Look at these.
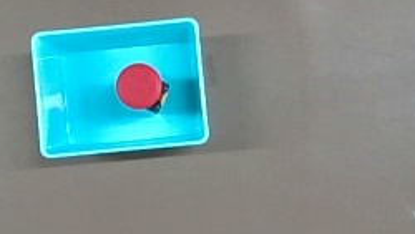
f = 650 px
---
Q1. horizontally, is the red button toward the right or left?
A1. Left.

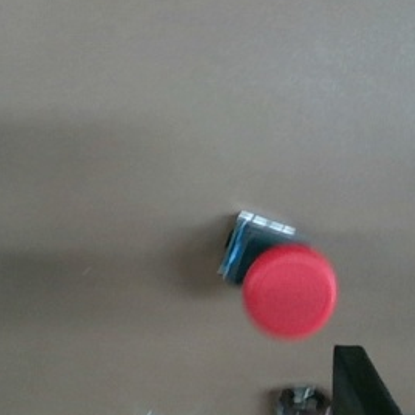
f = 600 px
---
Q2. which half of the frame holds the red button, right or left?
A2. Right.

